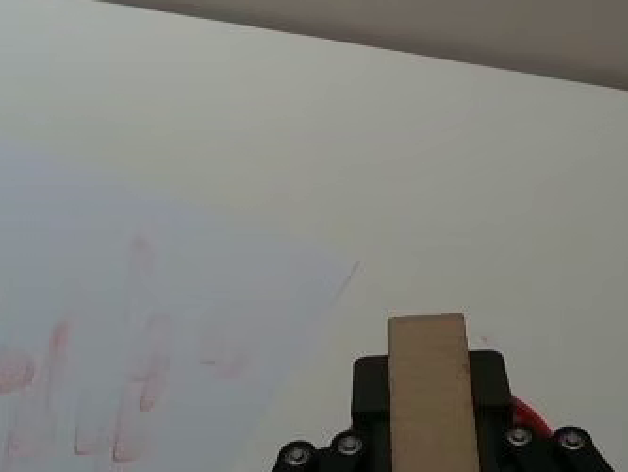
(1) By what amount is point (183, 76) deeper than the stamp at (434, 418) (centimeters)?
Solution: 21cm
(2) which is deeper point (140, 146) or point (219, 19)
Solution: point (219, 19)
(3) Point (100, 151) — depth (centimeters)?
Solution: 33cm
